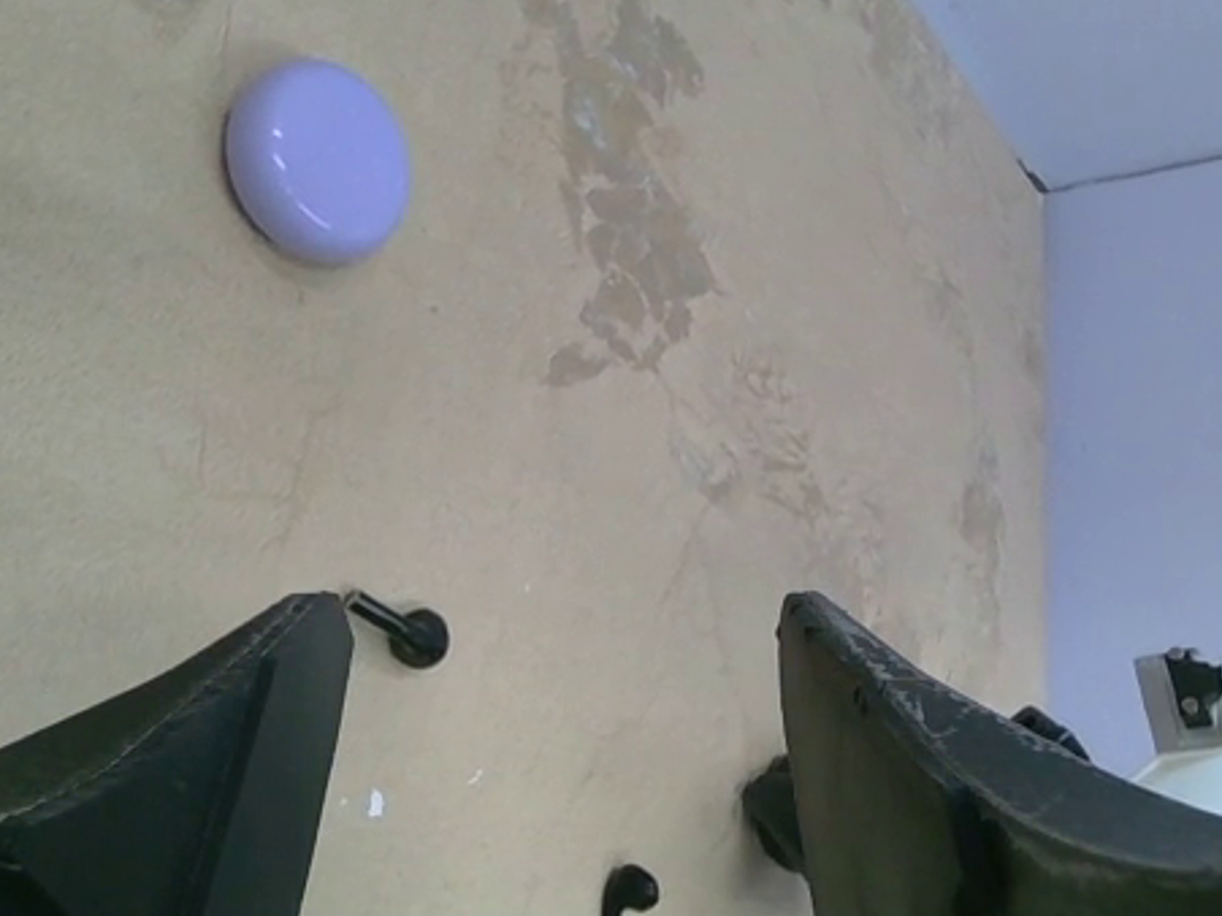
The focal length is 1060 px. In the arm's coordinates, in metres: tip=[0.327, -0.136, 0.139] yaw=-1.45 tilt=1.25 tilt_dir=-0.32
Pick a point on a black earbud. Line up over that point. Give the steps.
Black earbud: pixel (632, 890)
Going straight down, the gripper lands at: (104, 629)
Error right in the image ~ 0.183 m
Error up in the image ~ -0.082 m
Image right, in the arm's axes = (cos(yaw), sin(yaw)) = (cos(-1.45), sin(-1.45)) = (0.121, -0.993)
Image up, in the arm's axes = (-sin(yaw), cos(yaw)) = (0.993, 0.121)
Move = error right * image right + error up * image up = 0.183 * (0.121, -0.993) + (-0.082) * (0.993, 0.121) = (-0.059, -0.192) m
Target = tip + move = (0.327, -0.136) + (-0.059, -0.192) = (0.268, -0.328) m
Distance to move = sqrt((-0.059)**2 + (-0.192)**2) = 0.201 m
Lined up to begin with (within 0.02 m)? 0.201 >= 0.02, so no
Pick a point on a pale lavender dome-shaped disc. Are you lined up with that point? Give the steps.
Pale lavender dome-shaped disc: pixel (318, 166)
Going straight down, the gripper lands at: (104, 629)
Error right in the image ~ 0.028 m
Error up in the image ~ 0.109 m
Image right, in the arm's axes = (cos(yaw), sin(yaw)) = (cos(-1.45), sin(-1.45)) = (0.121, -0.993)
Image up, in the arm's axes = (-sin(yaw), cos(yaw)) = (0.993, 0.121)
Move = error right * image right + error up * image up = 0.028 * (0.121, -0.993) + 0.109 * (0.993, 0.121) = (0.112, -0.015) m
Target = tip + move = (0.327, -0.136) + (0.112, -0.015) = (0.439, -0.151) m
Distance to move = sqrt(0.112**2 + (-0.015)**2) = 0.113 m
Lined up (within 0.02 m)? 0.113 >= 0.02, so no
